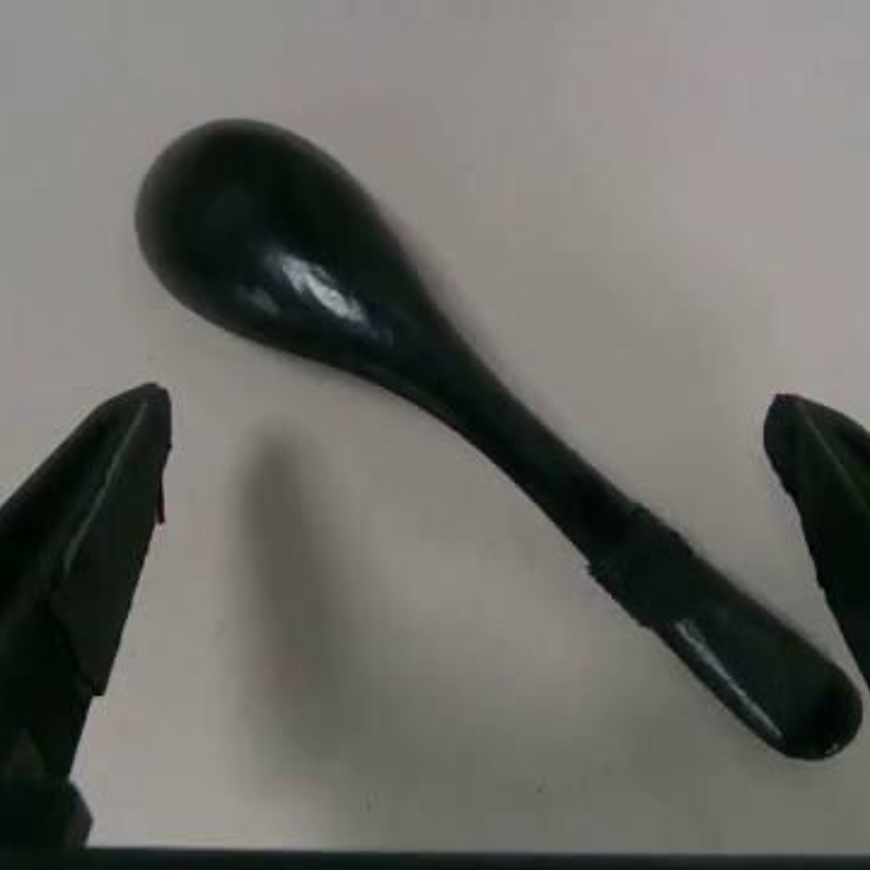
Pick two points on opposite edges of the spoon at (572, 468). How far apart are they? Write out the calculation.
True span ≈ 15.7 cm
Endpoints: (160, 158), (844, 672)
Span in pixels = √((844 − 160)² + (672 − 158)²) = 856 px
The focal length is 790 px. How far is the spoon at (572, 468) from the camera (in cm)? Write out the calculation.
Depth = focal length × true span ÷ span in pixels = 790 × 15.7 ÷ 856 = 14.5 cm
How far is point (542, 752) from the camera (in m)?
0.14
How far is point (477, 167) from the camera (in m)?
0.16
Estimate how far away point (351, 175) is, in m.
0.15
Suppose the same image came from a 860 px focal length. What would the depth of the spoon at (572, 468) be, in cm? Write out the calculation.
Depth = focal length × true span ÷ span in pixels = 860 × 15.7 ÷ 856 = 15.8 cm
